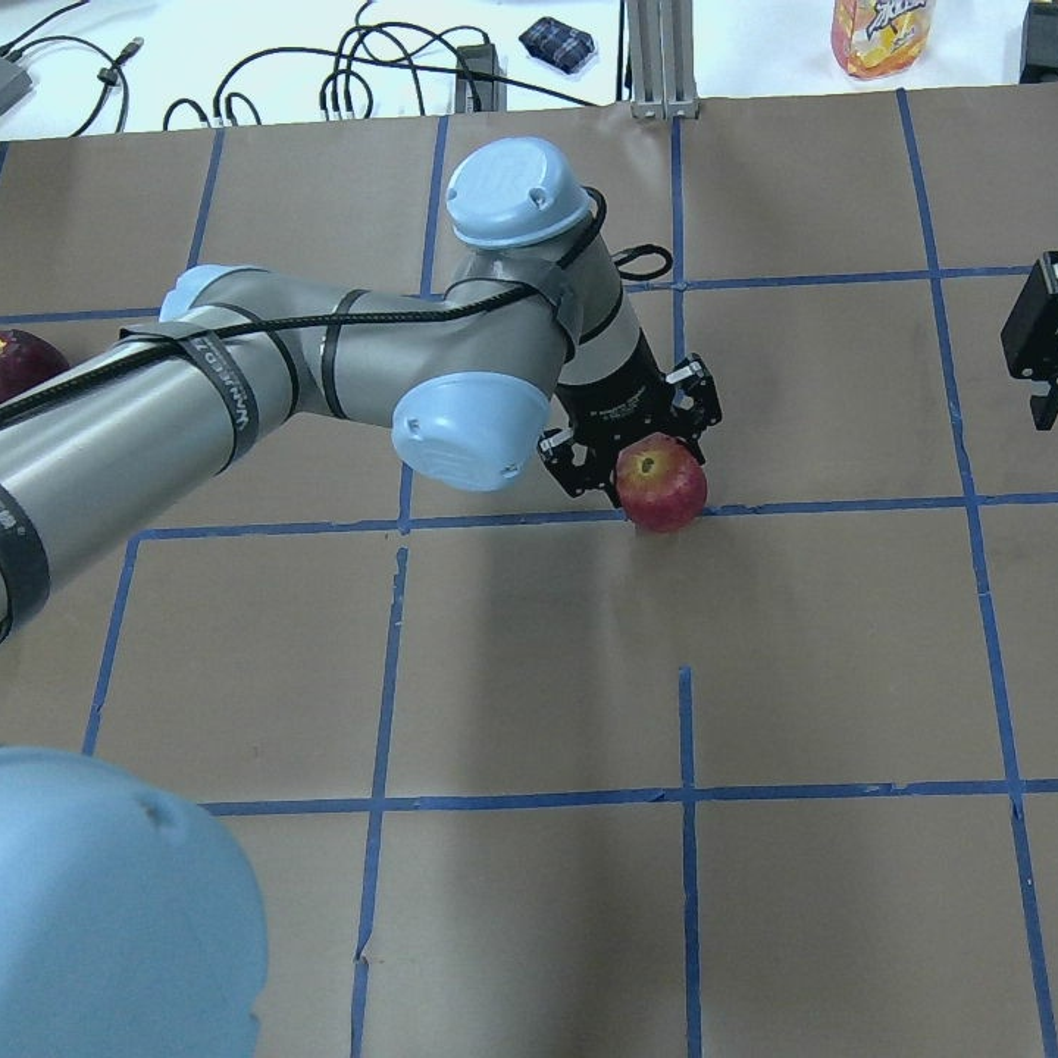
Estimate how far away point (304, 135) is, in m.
1.09
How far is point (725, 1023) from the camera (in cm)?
71.7
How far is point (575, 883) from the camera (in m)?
0.77
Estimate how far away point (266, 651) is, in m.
0.86
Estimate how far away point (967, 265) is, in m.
0.97
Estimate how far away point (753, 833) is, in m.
0.77
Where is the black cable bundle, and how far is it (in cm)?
(475, 63), 118.8 cm
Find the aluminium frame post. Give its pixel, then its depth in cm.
(661, 33), 97.4 cm
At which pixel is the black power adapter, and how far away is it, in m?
(1045, 25), 1.167 m
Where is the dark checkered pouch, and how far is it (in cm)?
(565, 47), 121.0 cm
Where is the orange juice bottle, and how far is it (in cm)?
(870, 38), 114.7 cm
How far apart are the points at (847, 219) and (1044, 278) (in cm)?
55.9
